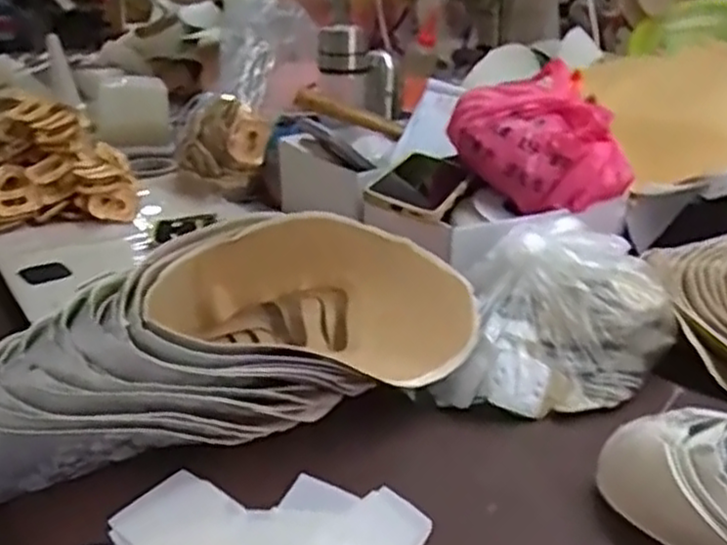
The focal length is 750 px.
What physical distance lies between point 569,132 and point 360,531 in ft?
1.490

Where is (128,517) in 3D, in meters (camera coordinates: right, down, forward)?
(-0.150, 0.156, 0.479)

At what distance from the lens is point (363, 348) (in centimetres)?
60.2

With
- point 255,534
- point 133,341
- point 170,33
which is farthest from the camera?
point 170,33

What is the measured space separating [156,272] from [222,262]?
0.053 meters

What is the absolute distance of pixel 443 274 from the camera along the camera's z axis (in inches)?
23.47

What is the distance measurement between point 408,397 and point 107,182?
0.531 metres

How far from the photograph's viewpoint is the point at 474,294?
0.603m

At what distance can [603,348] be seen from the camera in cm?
59.8

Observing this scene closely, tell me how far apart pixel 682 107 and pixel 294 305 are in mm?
576

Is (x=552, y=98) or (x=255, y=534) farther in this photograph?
(x=552, y=98)

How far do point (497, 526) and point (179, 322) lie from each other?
11.45 inches

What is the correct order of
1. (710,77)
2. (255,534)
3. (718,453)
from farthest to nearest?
(710,77) > (255,534) > (718,453)

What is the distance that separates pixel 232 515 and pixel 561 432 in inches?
9.90

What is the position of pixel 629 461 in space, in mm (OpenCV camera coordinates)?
(164, 116, 463)

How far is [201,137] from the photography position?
1.004 m

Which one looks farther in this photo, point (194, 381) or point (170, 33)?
point (170, 33)

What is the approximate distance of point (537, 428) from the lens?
57.2 centimetres

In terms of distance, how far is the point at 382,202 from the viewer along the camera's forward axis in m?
0.729

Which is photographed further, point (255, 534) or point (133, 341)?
point (133, 341)

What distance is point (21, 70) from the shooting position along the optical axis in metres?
1.788

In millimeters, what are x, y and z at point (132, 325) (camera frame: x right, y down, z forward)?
(-160, 37, 522)

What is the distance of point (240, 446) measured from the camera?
1.772ft
